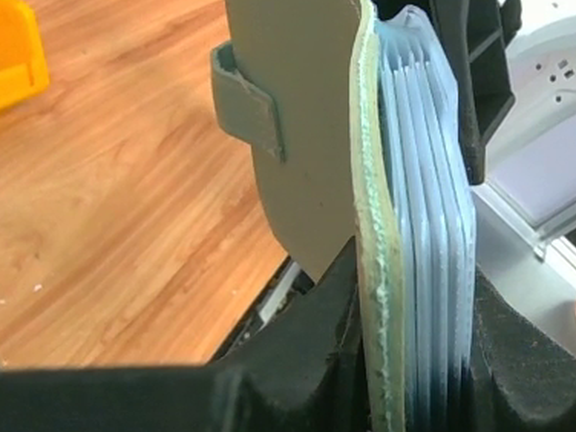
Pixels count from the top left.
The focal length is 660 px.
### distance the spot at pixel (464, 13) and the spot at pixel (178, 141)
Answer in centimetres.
53.8 centimetres

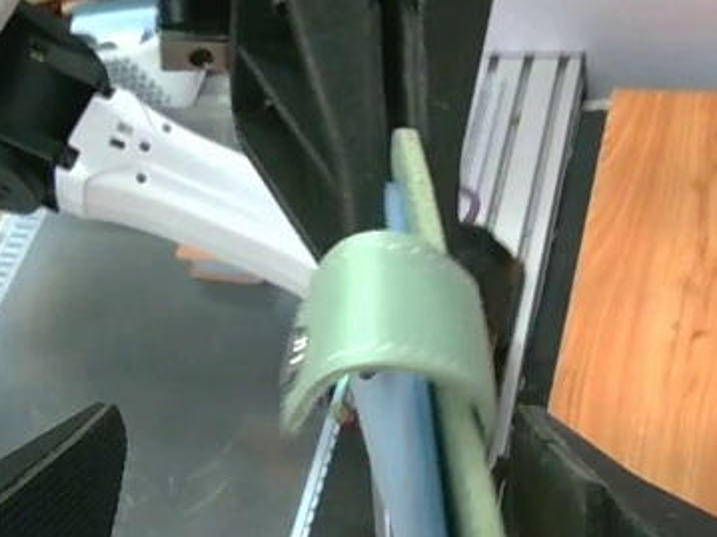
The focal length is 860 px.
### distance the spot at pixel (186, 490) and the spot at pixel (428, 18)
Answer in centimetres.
50.9 centimetres

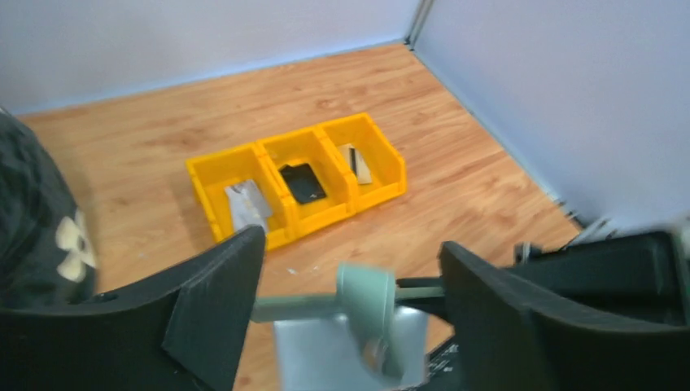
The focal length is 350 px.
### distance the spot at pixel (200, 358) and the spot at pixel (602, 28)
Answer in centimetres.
90.2 centimetres

